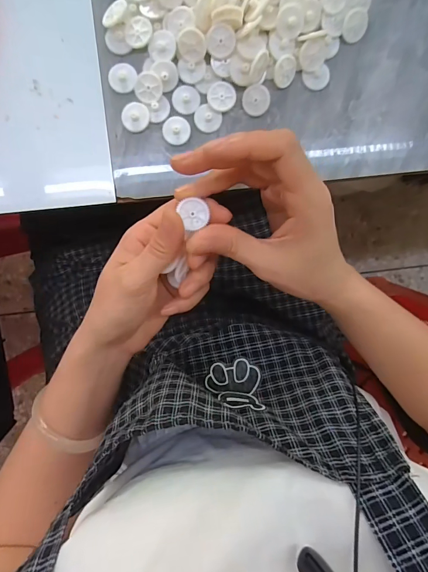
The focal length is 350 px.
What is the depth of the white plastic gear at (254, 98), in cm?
27.0
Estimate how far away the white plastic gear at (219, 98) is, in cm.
26.8
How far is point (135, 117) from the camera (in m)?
0.266
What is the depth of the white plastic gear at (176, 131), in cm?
27.0
